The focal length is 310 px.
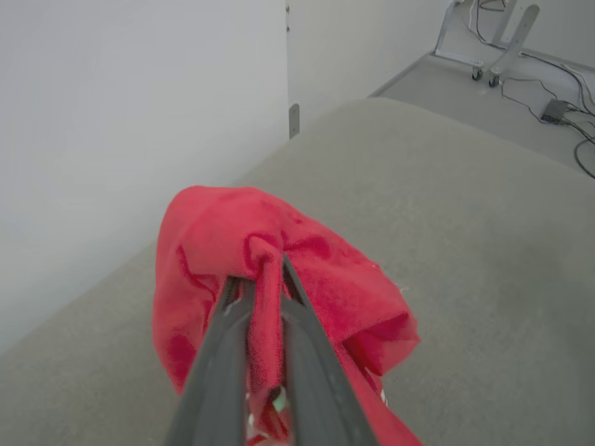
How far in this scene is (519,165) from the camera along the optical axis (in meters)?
0.52

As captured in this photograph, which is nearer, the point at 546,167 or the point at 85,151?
the point at 85,151

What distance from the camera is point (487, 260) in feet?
1.30

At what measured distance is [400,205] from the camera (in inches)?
18.11

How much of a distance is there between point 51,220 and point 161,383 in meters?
0.28

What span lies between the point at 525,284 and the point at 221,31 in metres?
0.53

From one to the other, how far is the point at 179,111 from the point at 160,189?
0.442 ft

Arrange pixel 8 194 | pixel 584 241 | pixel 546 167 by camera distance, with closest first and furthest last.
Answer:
pixel 8 194
pixel 584 241
pixel 546 167

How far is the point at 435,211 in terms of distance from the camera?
1.477ft

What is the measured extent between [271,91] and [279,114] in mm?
55

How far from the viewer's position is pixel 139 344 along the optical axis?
33.3cm

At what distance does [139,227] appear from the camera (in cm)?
50.5

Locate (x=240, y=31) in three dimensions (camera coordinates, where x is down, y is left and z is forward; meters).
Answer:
(-0.304, 0.089, 0.463)

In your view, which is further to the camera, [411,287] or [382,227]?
[382,227]

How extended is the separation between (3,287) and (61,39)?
347 mm

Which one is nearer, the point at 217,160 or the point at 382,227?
the point at 382,227

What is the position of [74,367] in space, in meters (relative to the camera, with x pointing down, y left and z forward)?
(0.166, 0.254, 0.319)

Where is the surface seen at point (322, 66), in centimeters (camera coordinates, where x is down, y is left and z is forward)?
(-34.4, -5.5, 66.5)

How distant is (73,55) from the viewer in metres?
0.32

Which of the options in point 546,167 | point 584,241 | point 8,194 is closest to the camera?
point 8,194

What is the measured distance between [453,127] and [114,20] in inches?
22.63

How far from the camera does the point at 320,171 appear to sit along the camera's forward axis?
527mm

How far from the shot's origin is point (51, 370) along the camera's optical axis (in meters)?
0.32
